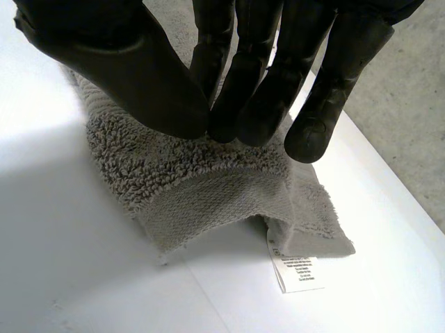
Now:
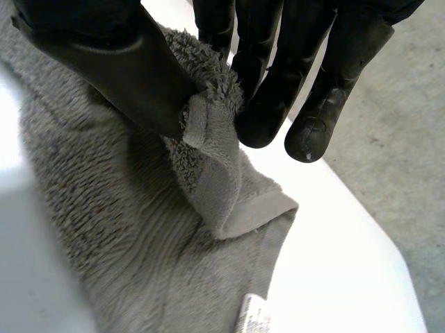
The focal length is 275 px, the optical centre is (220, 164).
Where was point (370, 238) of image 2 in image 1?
[434, 249]
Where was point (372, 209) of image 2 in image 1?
[436, 216]
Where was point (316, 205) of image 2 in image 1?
[373, 209]
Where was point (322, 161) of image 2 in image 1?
[379, 158]
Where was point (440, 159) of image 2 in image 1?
out of view
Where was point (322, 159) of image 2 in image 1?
[379, 156]
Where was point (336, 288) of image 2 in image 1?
[396, 308]
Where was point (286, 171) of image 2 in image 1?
[339, 168]
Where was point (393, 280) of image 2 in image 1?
out of view
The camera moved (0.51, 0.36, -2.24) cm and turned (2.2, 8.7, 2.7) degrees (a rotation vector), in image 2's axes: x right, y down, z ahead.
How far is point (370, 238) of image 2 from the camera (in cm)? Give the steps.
Match in image 1: (434, 249)
Lens distortion: small
Without the rotation = (434, 249) rotated by (-2.2, -8.7, -2.7) degrees = (379, 243)
Shift in x = 379 − 370 = 9 px, too small to triangulate
Estimated depth ≈ 48.5 cm
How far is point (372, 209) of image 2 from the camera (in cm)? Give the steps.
Match in image 1: (436, 216)
Lens distortion: small
Without the rotation = (436, 216) rotated by (-2.2, -8.7, -2.7) degrees = (379, 213)
Shift in x = 379 − 372 = 7 px, too small to triangulate
Estimated depth ≈ 60.9 cm
